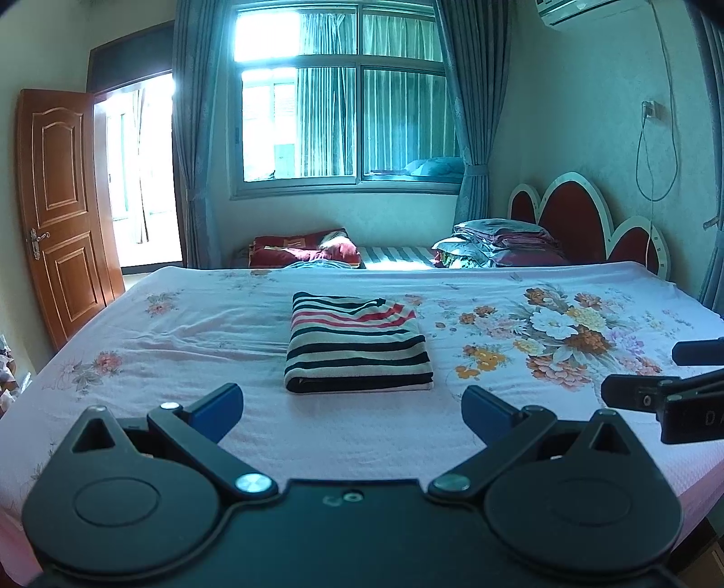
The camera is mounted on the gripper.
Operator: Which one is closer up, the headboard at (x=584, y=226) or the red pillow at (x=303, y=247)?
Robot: the headboard
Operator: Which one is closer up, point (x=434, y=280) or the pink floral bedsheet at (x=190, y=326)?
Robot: the pink floral bedsheet at (x=190, y=326)
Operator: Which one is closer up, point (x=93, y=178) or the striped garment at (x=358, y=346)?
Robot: the striped garment at (x=358, y=346)
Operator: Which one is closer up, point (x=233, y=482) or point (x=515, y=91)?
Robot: point (x=233, y=482)
